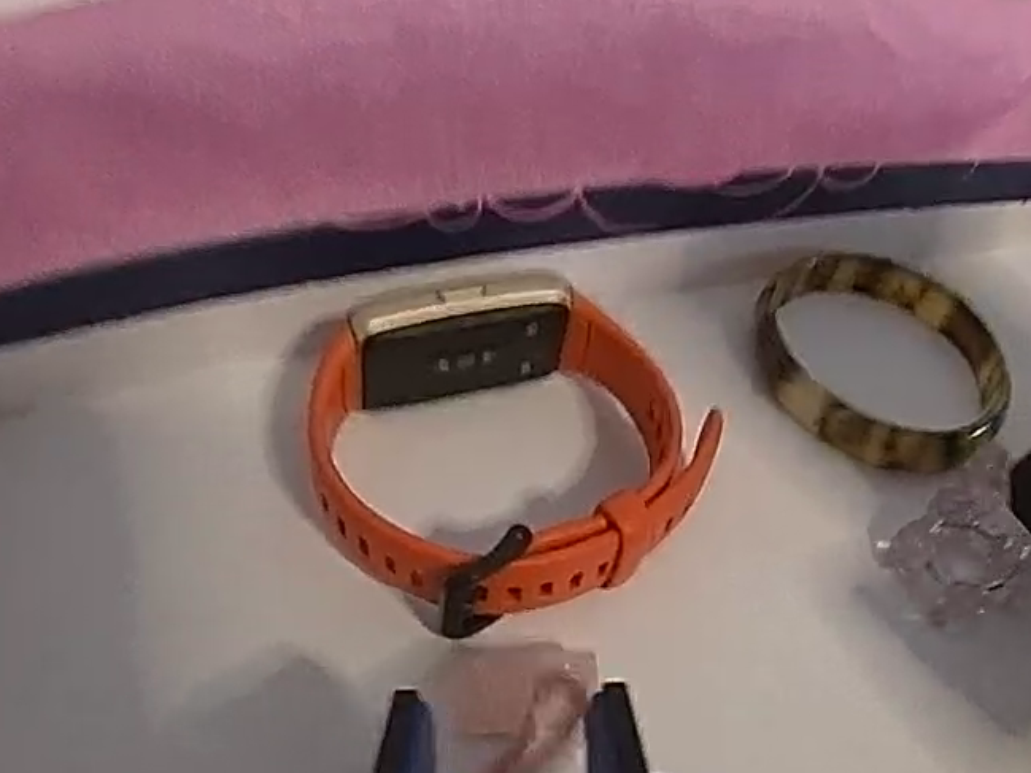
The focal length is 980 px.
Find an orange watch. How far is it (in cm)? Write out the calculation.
Position in the image: (510, 329)
Edges: (342, 327), (639, 566)
Span in the image = √((639 - 342)² + (566 - 327)²) = 381 px
Physical span ≈ 6.7 cm
Distance from the camera = focal length × physical span / span in the image = 980 × 6.7 / 381 = 17.2 cm
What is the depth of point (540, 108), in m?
0.257
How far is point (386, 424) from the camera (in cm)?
18.7
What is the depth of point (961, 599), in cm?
16.9
